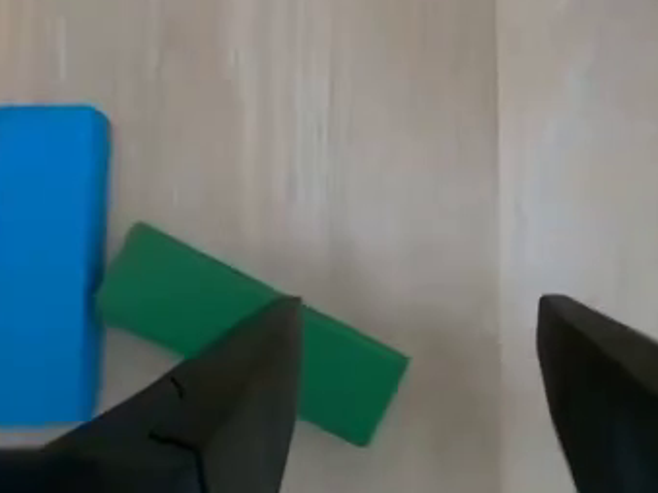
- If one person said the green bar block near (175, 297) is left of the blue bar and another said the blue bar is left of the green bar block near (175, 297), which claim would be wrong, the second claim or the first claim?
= the first claim
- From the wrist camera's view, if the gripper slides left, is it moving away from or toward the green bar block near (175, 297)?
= toward
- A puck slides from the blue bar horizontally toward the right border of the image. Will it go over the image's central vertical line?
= yes
